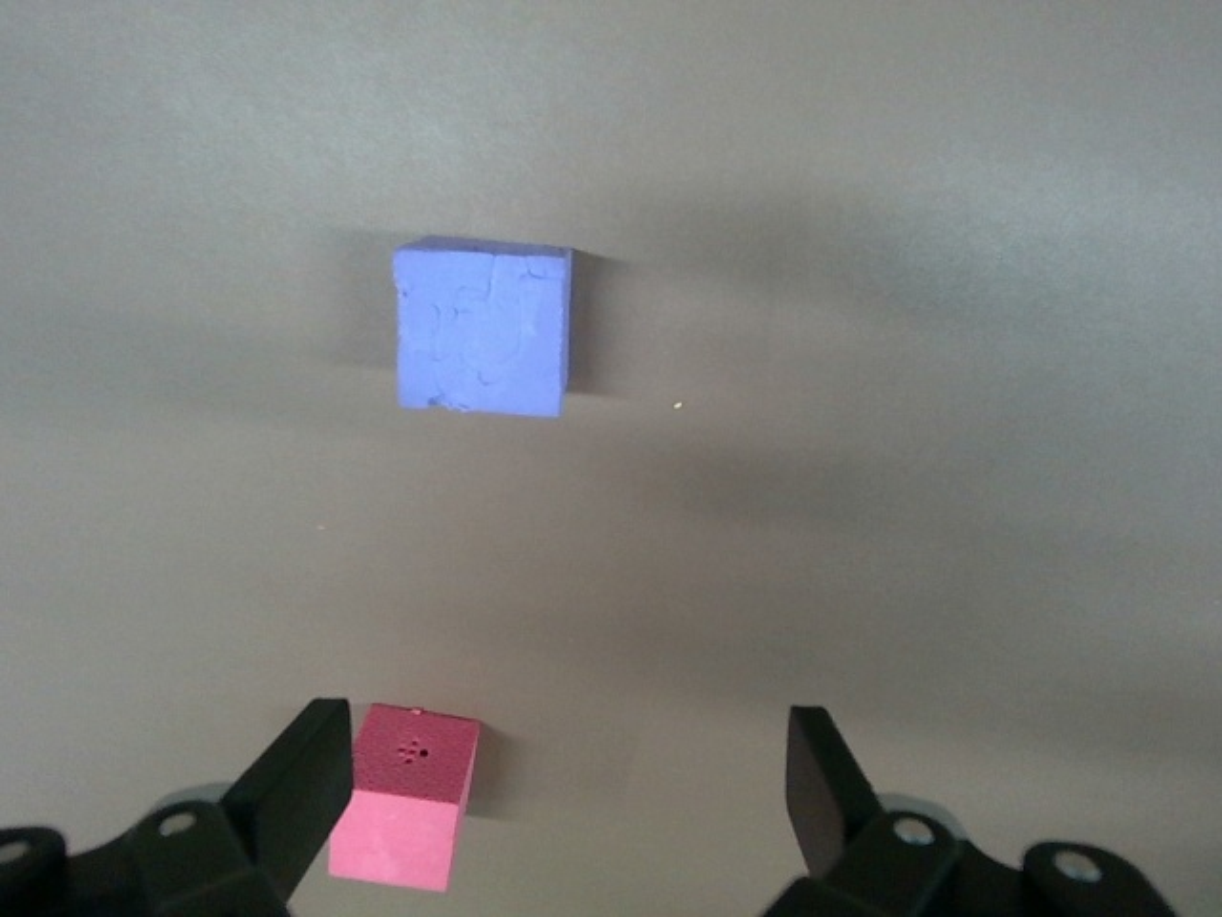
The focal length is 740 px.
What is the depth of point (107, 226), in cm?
31.4
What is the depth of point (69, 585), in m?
0.377
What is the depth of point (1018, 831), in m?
0.431
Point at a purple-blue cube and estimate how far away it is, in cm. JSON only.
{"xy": [482, 304], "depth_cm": 26.8}
